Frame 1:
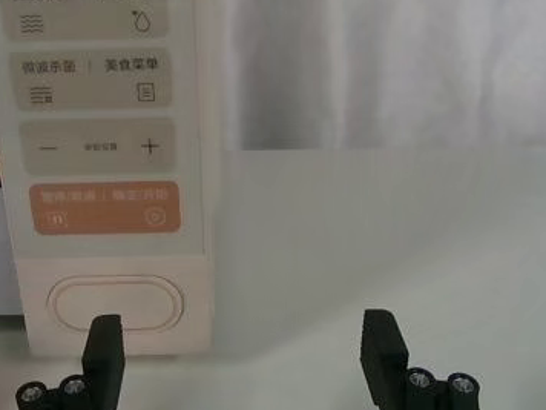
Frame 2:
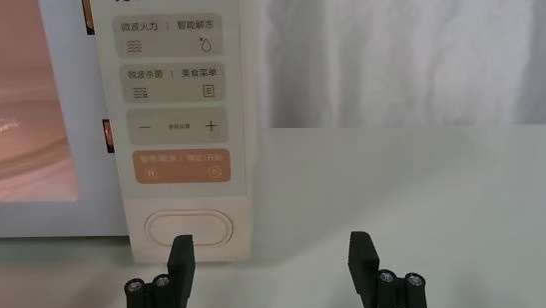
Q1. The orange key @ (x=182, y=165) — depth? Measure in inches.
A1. approximately 9.4 inches

